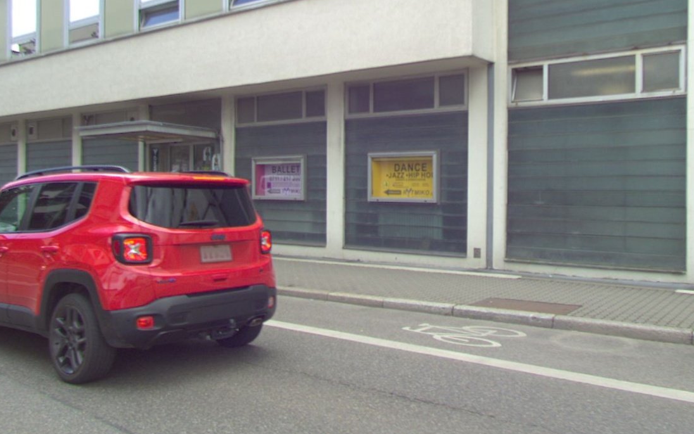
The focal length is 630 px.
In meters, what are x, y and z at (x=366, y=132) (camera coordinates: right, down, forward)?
(0.42, -1.68, 12.86)

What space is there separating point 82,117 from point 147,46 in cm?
504

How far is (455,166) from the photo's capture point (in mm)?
11599

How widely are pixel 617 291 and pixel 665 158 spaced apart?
2.33 metres

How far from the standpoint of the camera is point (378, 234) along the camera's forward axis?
42.1 ft

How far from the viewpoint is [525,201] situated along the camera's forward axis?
1085 centimetres

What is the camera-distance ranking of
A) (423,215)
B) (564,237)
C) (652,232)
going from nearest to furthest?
(652,232), (564,237), (423,215)

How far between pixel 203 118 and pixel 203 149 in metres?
0.89

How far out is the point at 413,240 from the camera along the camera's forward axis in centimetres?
1224

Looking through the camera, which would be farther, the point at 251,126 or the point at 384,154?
the point at 251,126

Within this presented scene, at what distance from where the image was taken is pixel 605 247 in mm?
10048

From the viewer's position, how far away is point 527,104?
34.8 ft

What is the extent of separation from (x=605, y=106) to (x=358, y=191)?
5.29 metres

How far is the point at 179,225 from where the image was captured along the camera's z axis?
15.0 ft

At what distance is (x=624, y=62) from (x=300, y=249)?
290 inches

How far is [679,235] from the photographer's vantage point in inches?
366

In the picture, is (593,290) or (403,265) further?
(403,265)

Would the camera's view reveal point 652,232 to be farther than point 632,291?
Yes

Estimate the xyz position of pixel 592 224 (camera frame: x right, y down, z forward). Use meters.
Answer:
(4.04, 0.12, 10.14)

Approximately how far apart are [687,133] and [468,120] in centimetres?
365

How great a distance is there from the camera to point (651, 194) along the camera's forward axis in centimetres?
950

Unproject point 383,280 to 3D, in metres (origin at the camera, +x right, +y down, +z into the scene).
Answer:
(0.61, 1.01, 10.46)

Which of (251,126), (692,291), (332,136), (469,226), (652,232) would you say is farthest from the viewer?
(251,126)
